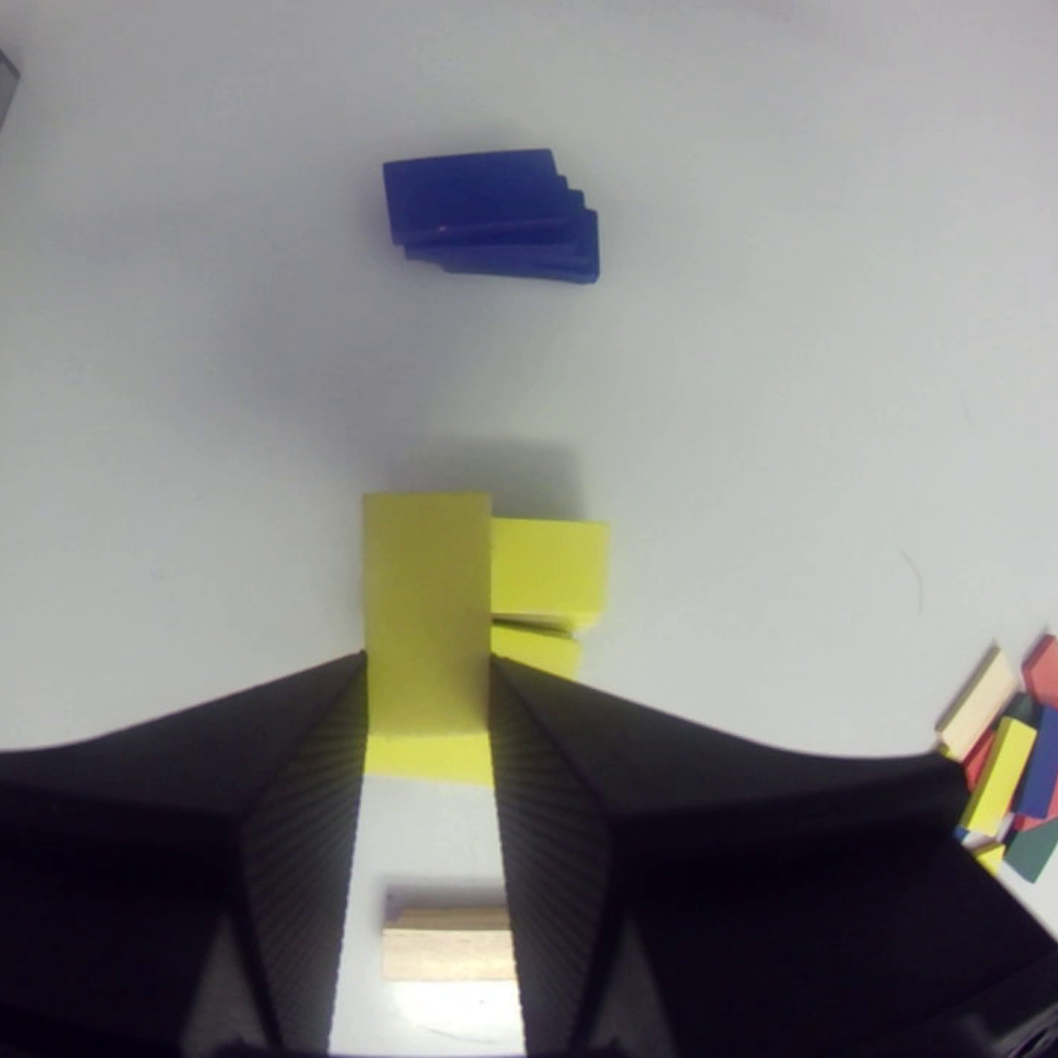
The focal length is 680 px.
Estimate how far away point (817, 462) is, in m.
0.176
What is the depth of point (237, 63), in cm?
18.1
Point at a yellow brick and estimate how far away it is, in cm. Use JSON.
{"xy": [544, 553], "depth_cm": 14.8}
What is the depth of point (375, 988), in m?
0.159
